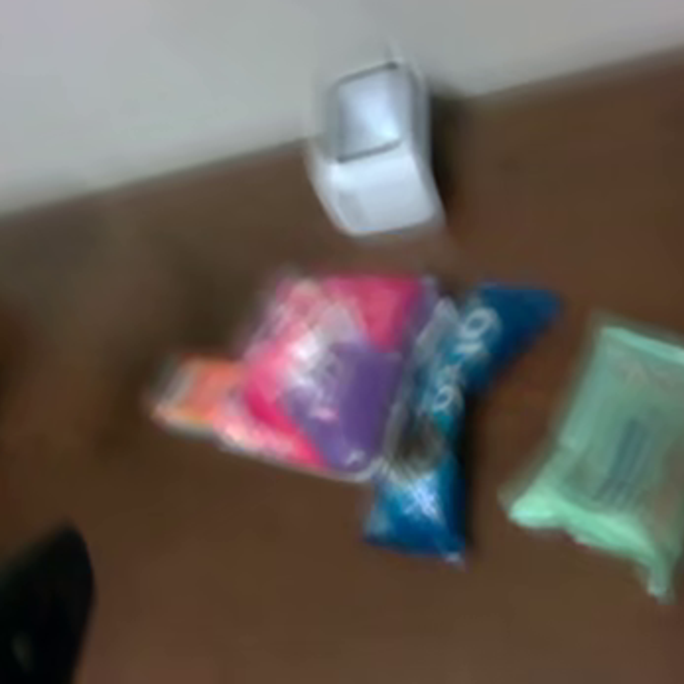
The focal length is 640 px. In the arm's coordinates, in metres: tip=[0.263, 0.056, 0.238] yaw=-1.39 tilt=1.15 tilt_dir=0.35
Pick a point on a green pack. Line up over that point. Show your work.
Green pack: at (614, 487)
Where the gripper would land: below the image
Gap right in the image ≈ 0.027 m
Gap up in the image ≈ 0.103 m
Image right, in the arm's axes = (cos(yaw), sin(yaw)) = (cos(-1.39), sin(-1.39)) = (0.180, -0.984)
Image up, in the arm's axes = (-sin(yaw), cos(yaw)) = (0.984, 0.180)
Move = gap right × image right + gap up × image up = 0.027 × (0.180, -0.984) + 0.103 × (0.984, 0.180) = (0.106, -0.008) m
Goal = tip + move = (0.263, 0.056) + (0.106, -0.008) = (0.369, 0.048) m
Length of the move = √(0.106² + (-0.008)²) = 0.106 m
Lined up already (within 0.02 m)? 0.106 ≥ 0.02, so no
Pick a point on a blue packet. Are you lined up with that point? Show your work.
Blue packet: at (483, 338)
Where the gripper would land: below the image
Gap right in the image ≈ -0.029 m
Gap up in the image ≈ 0.210 m
Image right, in the arm's axes = (cos(yaw), sin(yaw)) = (cos(-1.39), sin(-1.39)) = (0.180, -0.984)
Image up, in the arm's axes = (-sin(yaw), cos(yaw)) = (0.984, 0.180)
Move = gap right × image right + gap up × image up = -0.029 × (0.180, -0.984) + 0.210 × (0.984, 0.180) = (0.201, 0.066) m
Goal = tip + move = (0.263, 0.056) + (0.201, 0.066) = (0.464, 0.122) m
Length of the move = √(0.201² + 0.066²) = 0.212 m
Lined up (within 0.02 m)? 0.212 ≥ 0.02, so no
